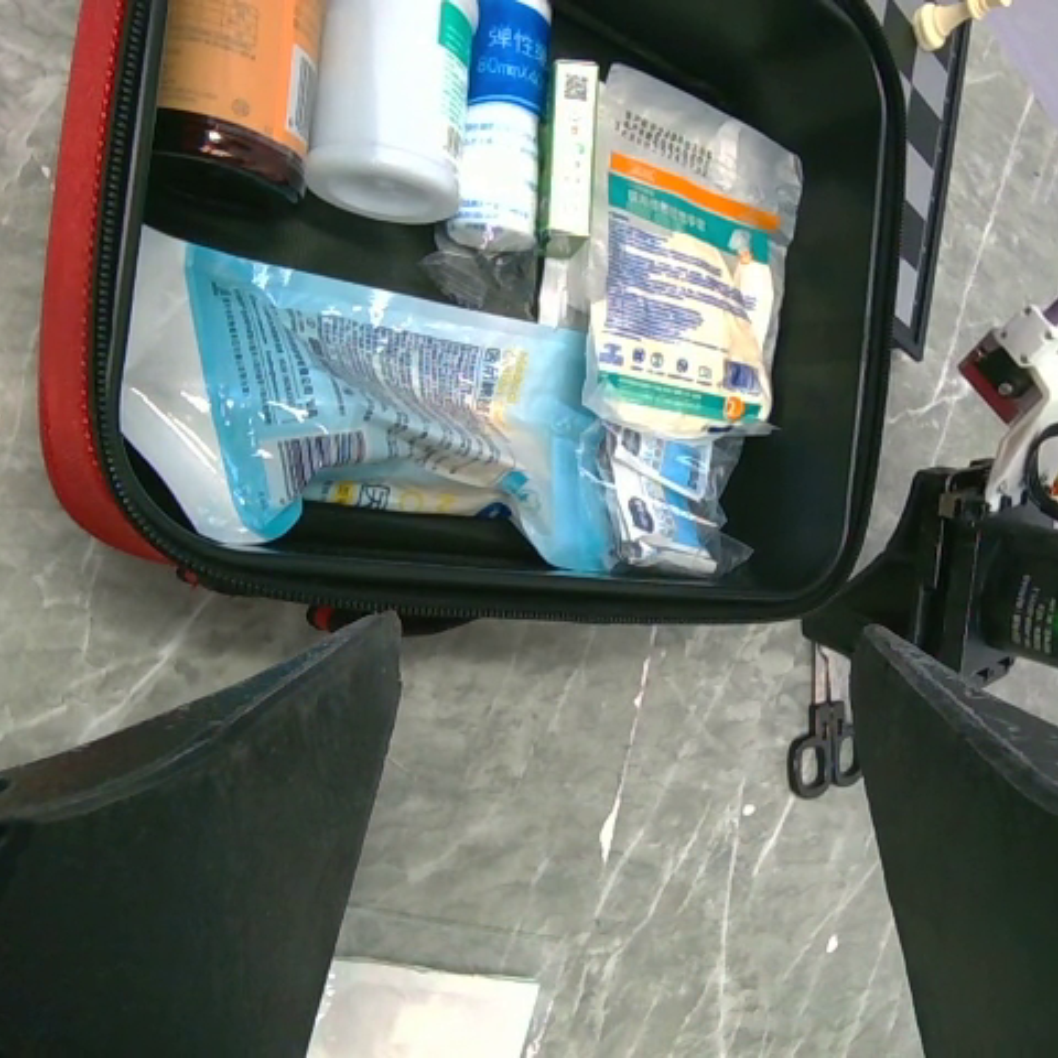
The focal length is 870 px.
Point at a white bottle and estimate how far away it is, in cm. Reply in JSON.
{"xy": [393, 71], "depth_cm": 24.0}
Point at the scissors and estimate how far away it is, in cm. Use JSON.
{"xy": [825, 743], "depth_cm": 45.6}
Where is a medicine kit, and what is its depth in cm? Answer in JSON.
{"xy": [287, 417], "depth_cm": 23.5}
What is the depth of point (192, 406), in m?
0.225
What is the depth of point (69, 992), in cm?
6.8
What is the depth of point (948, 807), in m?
0.098
